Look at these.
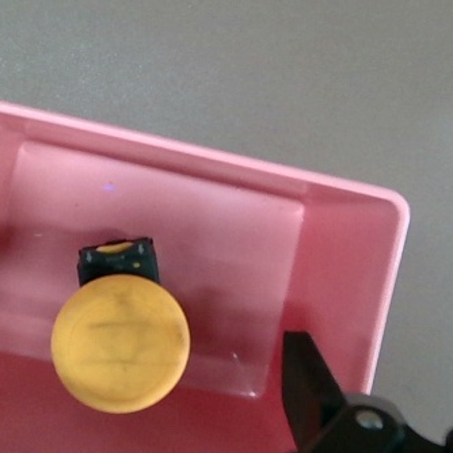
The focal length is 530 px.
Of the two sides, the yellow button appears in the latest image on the left.
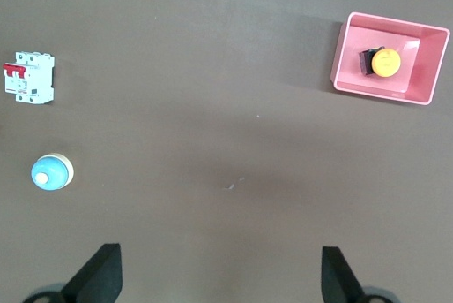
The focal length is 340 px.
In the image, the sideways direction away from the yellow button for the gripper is left.
